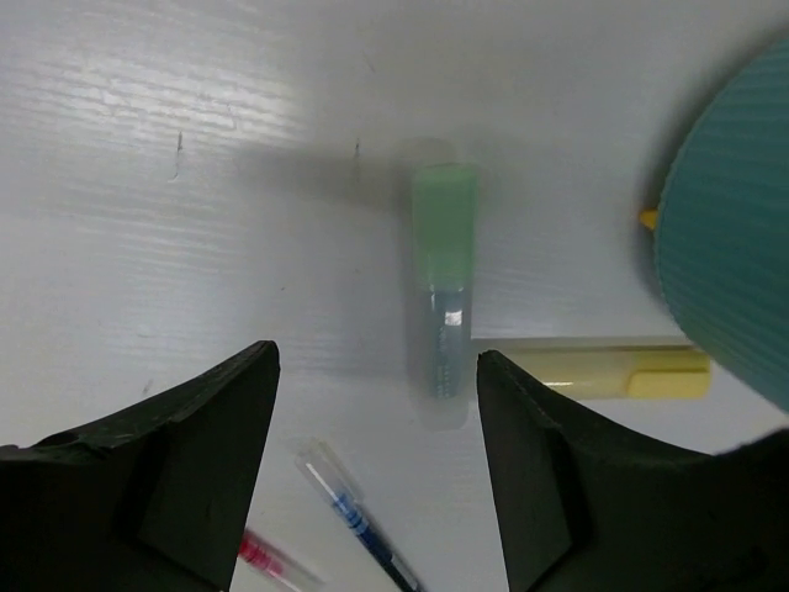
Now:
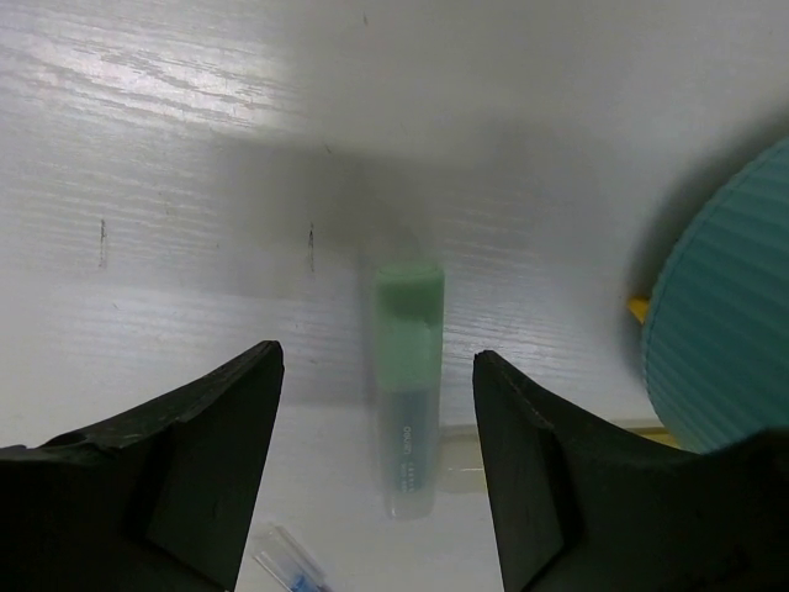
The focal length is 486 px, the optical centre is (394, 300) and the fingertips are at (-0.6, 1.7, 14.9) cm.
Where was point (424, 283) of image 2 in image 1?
[458, 182]
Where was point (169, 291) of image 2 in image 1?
[233, 201]
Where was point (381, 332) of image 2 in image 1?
[419, 231]
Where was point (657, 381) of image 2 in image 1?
[674, 293]
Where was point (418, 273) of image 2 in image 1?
[453, 173]
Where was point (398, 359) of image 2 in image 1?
[435, 258]
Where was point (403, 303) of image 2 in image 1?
[439, 203]
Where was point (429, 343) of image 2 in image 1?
[463, 242]
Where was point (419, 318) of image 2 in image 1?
[454, 217]
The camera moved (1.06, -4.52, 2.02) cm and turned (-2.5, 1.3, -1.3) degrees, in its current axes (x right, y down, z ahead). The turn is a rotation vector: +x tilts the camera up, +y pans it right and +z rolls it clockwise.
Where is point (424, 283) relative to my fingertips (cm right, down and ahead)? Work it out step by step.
Match in image 1: (458, 182)
Lens distortion: small
With the camera's turn undone = (458, 182) rotated by (2.5, -1.3, 1.3) degrees = (450, 161)
Parallax in y = 161 - 283 = -122 px
Pixels from centre = 161 - 300 = -139 px
Depth = (focal length * move down - pixels from centre * move ahead) / parallax = (486 * (-4.52) - (-139) * 2.02) / (-122) = (-2196.72 - (-280.78)) / (-122) = -1915.94 / (-122) = 15.7 cm
Right of the camera = (x - centre x) * depth / focal length = (424 - 394) * 15.7 / 486 = 1.0 cm
Down from the camera = (y - centre y) * depth / focal length = (283 - 300) * 15.7 / 486 = -0.5 cm
Offset = (right, down, depth) - fingertips = (1.0, -0.5, 15.7) - (-0.6, 1.7, 14.9) = (1.6, -2.2, 0.8) cm
Between the fingers? no
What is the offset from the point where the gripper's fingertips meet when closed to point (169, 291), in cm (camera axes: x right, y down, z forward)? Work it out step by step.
Match in image 1: (233, 201)
Lens distortion: small
With the camera's turn undone = (233, 201) rotated by (2.5, -1.3, 1.3) degrees = (222, 174)
Parallax in y = 174 - 291 = -117 px
Pixels from centre = 174 - 300 = -126 px
Depth = (focal length * move down - pixels from centre * move ahead) / parallax = (486 * (-4.52) - (-126) * 2.02) / (-117) = (-2196.72 - (-254.52)) / (-117) = -1942.2 / (-117) = 16.6 cm
Right of the camera = (x - centre x) * depth / focal length = (169 - 394) * 16.6 / 486 = -7.7 cm
Down from the camera = (y - centre y) * depth / focal length = (291 - 300) * 16.6 / 486 = -0.3 cm
Offset = (right, down, depth) - fingertips = (-7.7, -0.3, 16.6) - (-0.6, 1.7, 14.9) = (-7.1, -2.0, 1.7) cm
Between the fingers? no
